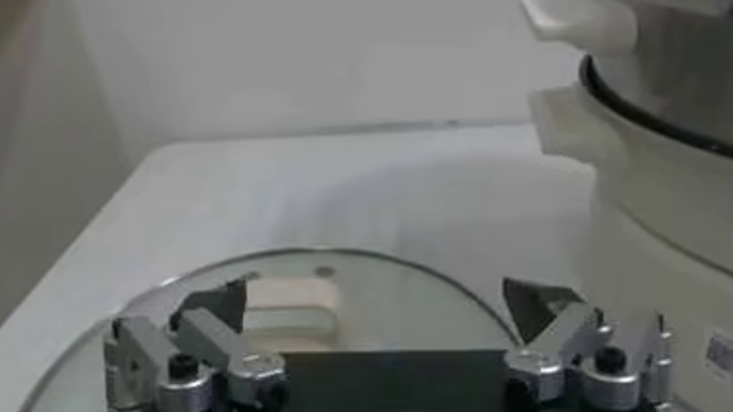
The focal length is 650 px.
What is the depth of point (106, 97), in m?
0.735
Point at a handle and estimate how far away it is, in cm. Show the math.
Position in the image: (583, 18)
Edges: (526, 17), (634, 17)
Apparent span = 634 - 526 = 108 px
Physical span ≈ 5.0 cm
Depth = focal length * physical span / apparent span = 650 * 5.0 / 108 = 30.1 cm
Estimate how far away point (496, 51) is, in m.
0.672
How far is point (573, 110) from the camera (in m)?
0.352
